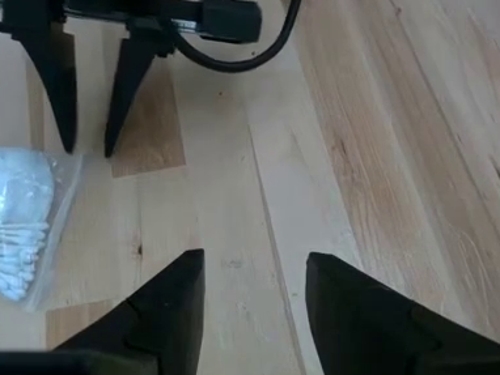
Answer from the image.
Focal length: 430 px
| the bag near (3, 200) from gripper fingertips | 18 centimetres. |
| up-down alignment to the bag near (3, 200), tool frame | Down: 3 centimetres. |
